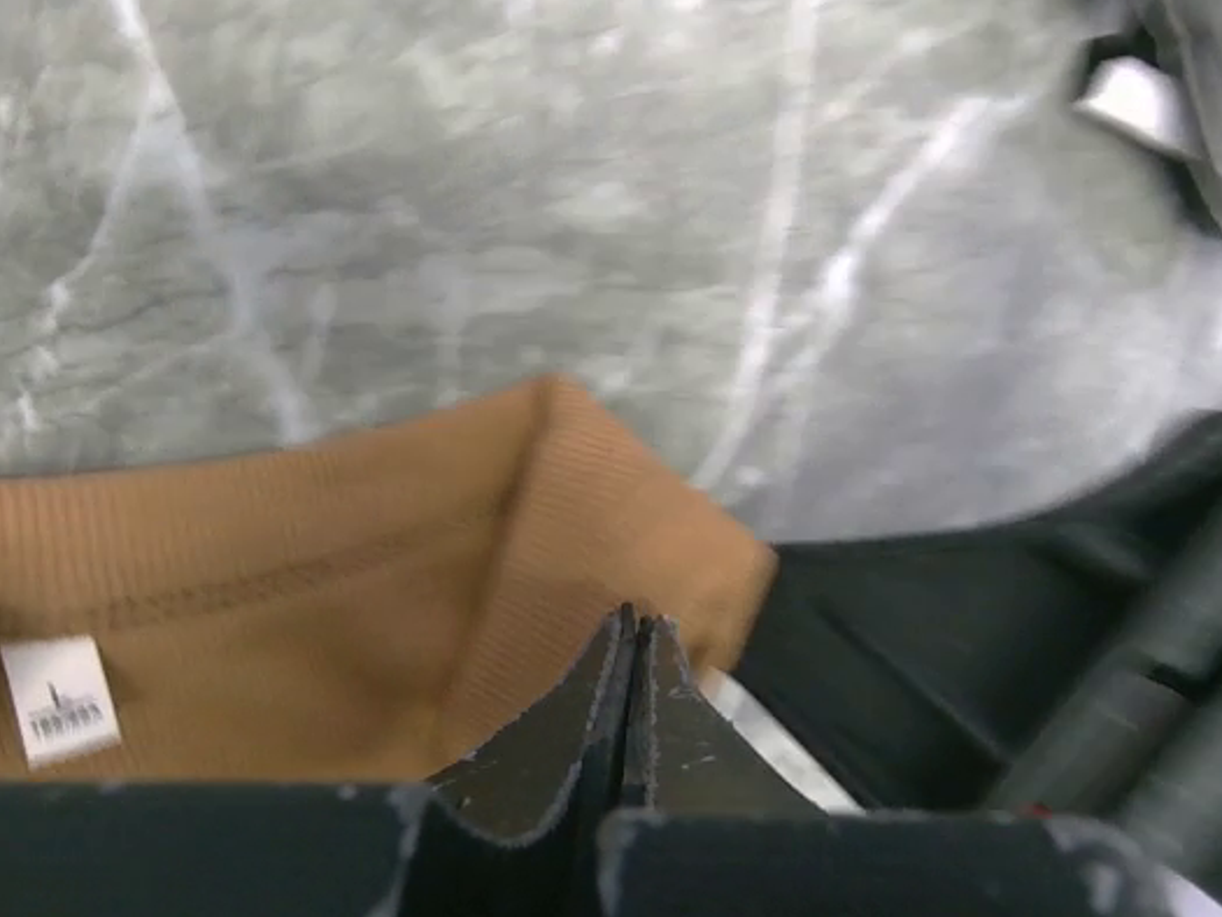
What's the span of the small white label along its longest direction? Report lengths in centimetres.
1.7 centimeters

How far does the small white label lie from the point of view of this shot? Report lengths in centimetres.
12.4 centimeters

